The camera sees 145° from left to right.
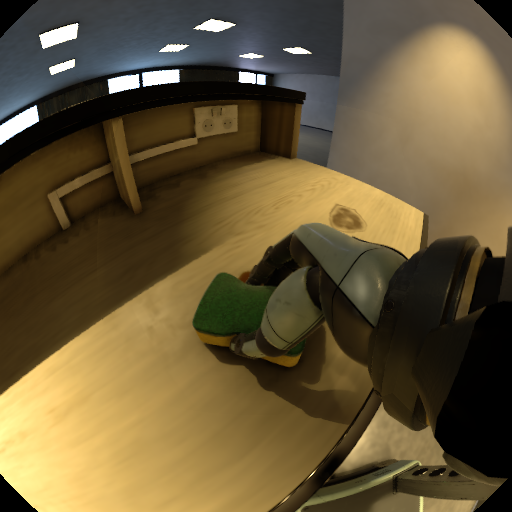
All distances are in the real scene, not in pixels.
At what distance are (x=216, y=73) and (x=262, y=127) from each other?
9383mm

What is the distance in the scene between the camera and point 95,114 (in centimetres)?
17.3

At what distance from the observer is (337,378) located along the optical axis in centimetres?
14.6

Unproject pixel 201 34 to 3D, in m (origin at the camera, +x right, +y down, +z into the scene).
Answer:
(-1.179, -4.790, 2.351)

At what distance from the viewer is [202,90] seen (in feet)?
0.89

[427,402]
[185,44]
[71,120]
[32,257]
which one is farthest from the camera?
[185,44]

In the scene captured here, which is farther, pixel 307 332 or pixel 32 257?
pixel 32 257

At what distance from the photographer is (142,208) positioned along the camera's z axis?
348mm

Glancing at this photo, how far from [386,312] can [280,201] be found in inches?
13.53

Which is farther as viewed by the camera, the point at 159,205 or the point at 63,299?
the point at 159,205

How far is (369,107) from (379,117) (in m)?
0.11

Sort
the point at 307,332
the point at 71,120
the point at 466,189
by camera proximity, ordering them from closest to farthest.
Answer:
the point at 307,332
the point at 71,120
the point at 466,189

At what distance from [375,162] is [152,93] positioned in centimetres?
158.9

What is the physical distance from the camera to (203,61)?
4786mm

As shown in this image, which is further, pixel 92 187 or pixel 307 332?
pixel 92 187

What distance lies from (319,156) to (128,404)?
15.358 ft

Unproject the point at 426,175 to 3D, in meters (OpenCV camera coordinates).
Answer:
(1.231, -0.581, 1.013)

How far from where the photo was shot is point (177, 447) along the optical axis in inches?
3.86

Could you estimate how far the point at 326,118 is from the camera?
303.38 inches

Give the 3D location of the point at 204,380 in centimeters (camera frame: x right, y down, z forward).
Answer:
(-4.3, 10.5, 14.5)

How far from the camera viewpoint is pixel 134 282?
217mm

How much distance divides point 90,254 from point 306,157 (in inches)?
166.66

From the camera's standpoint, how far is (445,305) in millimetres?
29
